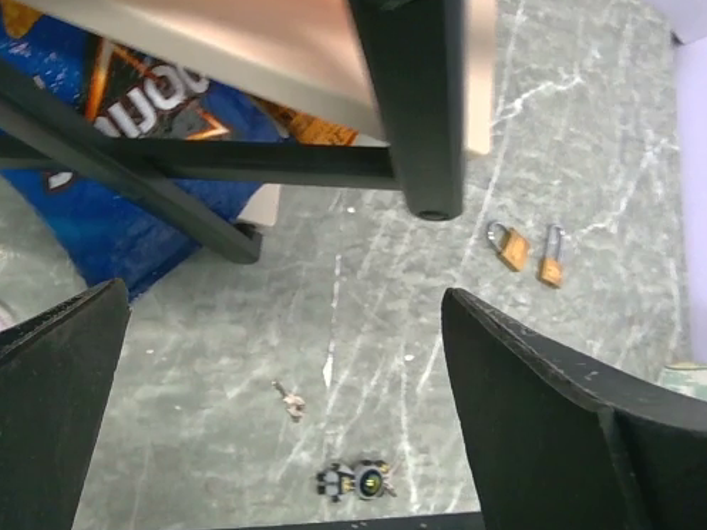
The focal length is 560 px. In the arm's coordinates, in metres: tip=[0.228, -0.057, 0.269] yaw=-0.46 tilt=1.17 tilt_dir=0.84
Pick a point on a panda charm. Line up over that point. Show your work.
Panda charm: at (366, 479)
Spot straight below the gripper: (87, 325)
Offset right in the image ≈ 0.230 m
Offset up in the image ≈ -0.118 m
Image right, in the arm's axes = (cos(yaw), sin(yaw)) = (cos(-0.46), sin(-0.46)) = (0.896, -0.444)
Image up, in the arm's axes = (-sin(yaw), cos(yaw)) = (0.444, 0.896)
Move = offset right × image right + offset up × image up = 0.230 × (0.896, -0.444) + (-0.118) × (0.444, 0.896) = (0.154, -0.208) m
Target = tip + move = (0.228, -0.057) + (0.154, -0.208) = (0.382, -0.265) m
Distance to move = √(0.154² + (-0.208)²) = 0.259 m
Lined up already (within 0.02 m)? 0.259 ≥ 0.02, so no
